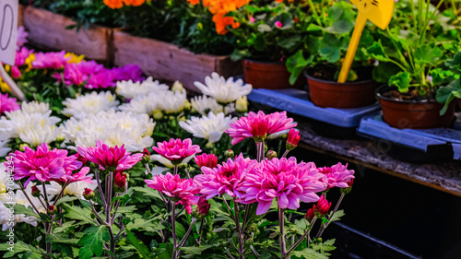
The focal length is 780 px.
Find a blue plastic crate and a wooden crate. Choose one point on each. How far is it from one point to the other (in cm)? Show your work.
Blue plastic crate: at (309, 108), depth: about 137.5 cm
Wooden crate: at (170, 60), depth: about 168.6 cm
Gap in the image plane: about 29.2 cm
Depth gap = 168.6 - 137.5 = 31.1 cm
Distance = sqrt(gap in the image plane^2 + depth gap^2) = sqrt(29.2^2 + 31.1^2) = 42.7 cm
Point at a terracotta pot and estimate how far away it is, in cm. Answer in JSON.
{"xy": [414, 112], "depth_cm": 124.5}
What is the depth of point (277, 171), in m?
0.879
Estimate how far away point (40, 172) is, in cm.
92.3
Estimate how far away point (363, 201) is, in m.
1.312
